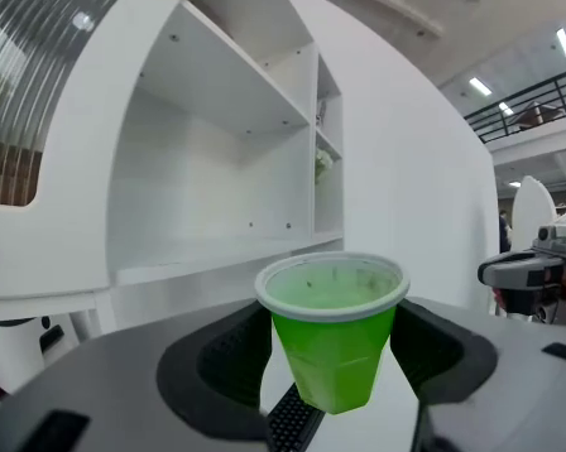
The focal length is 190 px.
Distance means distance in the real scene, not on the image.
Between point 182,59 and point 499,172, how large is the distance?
5.10 metres

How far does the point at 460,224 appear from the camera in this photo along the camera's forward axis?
1.04m

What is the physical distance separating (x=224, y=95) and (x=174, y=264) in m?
0.34

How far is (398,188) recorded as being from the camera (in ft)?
2.89

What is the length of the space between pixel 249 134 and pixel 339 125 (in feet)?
1.29

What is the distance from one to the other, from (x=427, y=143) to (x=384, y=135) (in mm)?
434

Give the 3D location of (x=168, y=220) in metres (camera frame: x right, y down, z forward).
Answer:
(-0.261, -0.009, 0.423)

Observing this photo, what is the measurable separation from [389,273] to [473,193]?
185.8 centimetres

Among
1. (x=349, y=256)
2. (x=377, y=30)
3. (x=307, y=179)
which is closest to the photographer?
(x=349, y=256)

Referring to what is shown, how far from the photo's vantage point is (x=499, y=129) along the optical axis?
1.93 metres

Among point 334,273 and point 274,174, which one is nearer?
point 334,273

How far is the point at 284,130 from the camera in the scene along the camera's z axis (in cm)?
49.8

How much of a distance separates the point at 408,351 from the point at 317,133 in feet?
1.78

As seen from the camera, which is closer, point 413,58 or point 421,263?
point 421,263

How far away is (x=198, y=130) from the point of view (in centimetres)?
45.7

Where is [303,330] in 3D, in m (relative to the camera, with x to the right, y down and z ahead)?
(0.008, 0.050, 0.086)

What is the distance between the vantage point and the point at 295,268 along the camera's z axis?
0.12 m

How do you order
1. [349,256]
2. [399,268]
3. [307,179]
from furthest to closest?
1. [307,179]
2. [349,256]
3. [399,268]

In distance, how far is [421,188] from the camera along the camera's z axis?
0.93m

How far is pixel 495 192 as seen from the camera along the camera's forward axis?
4.116ft

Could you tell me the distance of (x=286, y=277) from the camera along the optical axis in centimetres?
11.7

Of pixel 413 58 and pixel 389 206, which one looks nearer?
pixel 389 206

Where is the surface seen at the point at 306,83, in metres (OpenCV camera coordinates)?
(0.051, -0.409, 0.462)
